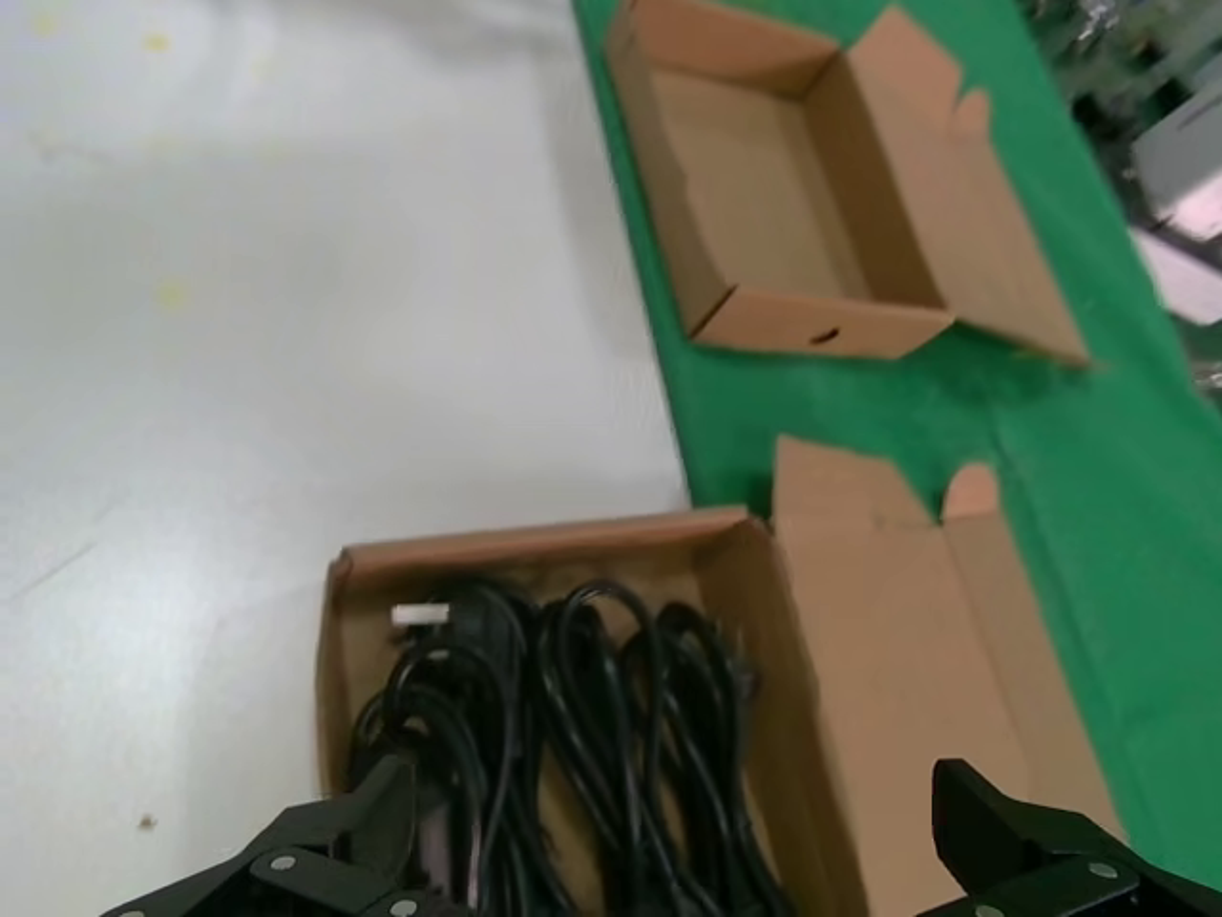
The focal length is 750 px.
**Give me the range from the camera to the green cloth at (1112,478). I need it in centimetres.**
56.8 centimetres

